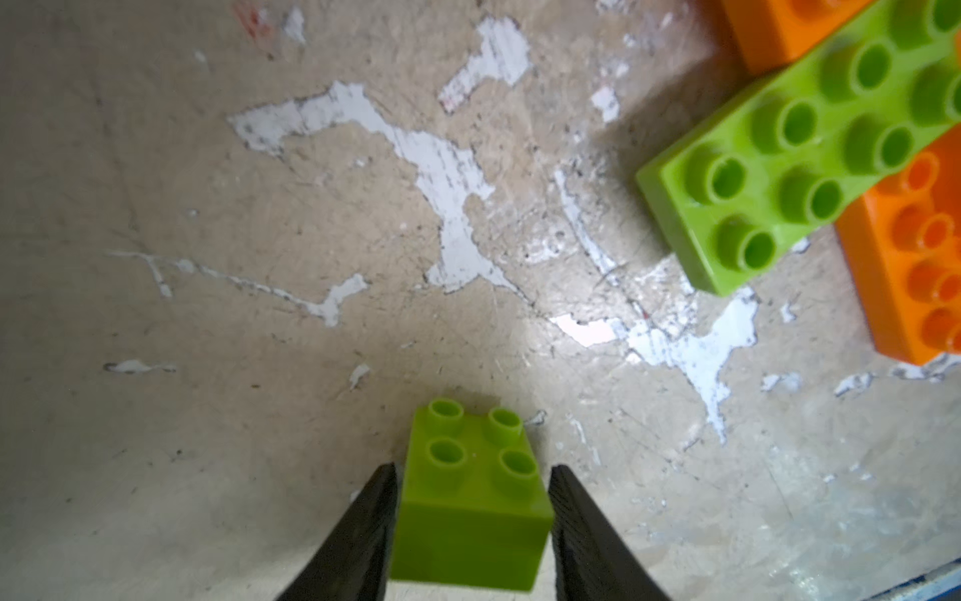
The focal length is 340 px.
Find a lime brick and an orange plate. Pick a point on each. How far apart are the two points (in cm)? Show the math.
Lime brick: pixel (475, 516), depth: about 6.6 cm
Orange plate: pixel (779, 28), depth: about 6.5 cm
Gap in the image plane: about 10.7 cm
Depth gap = 6.6 - 6.5 = 0.1 cm
Straight-line distance = sqrt(gap in the image plane^2 + depth gap^2) = sqrt(10.7^2 + 0.1^2) = 10.7 cm
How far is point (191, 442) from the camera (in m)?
0.091
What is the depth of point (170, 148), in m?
0.075
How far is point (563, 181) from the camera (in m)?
0.085
